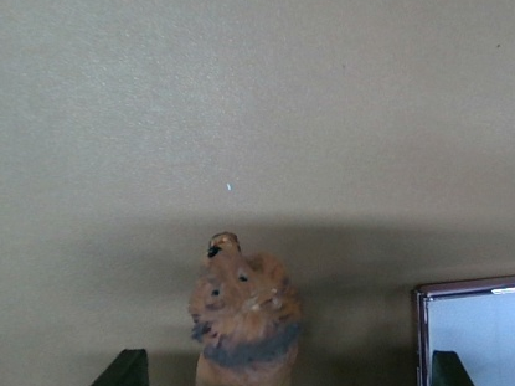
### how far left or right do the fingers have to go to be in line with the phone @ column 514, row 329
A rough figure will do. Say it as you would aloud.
right nine centimetres

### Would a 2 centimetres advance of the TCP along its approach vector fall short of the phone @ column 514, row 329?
yes

